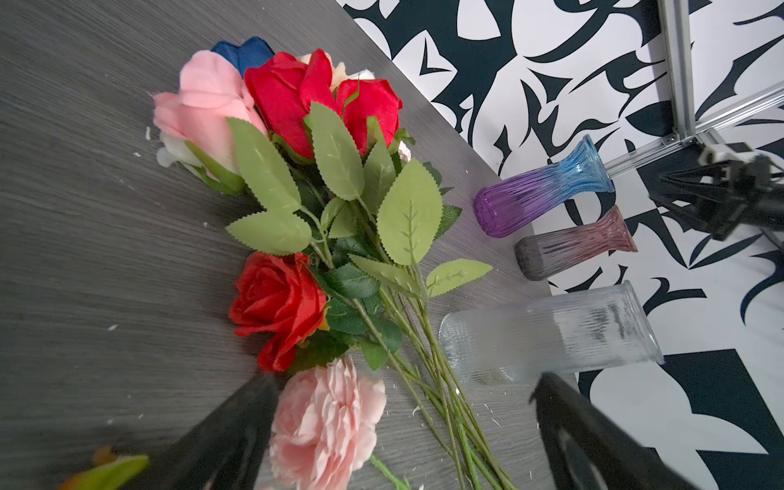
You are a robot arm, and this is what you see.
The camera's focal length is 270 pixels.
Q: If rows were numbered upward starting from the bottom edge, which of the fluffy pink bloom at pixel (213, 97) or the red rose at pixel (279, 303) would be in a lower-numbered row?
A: the red rose
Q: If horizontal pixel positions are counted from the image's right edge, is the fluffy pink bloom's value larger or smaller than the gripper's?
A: larger
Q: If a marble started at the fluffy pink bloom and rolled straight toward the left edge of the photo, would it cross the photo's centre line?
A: no
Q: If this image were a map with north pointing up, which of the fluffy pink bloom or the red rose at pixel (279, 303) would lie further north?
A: the fluffy pink bloom
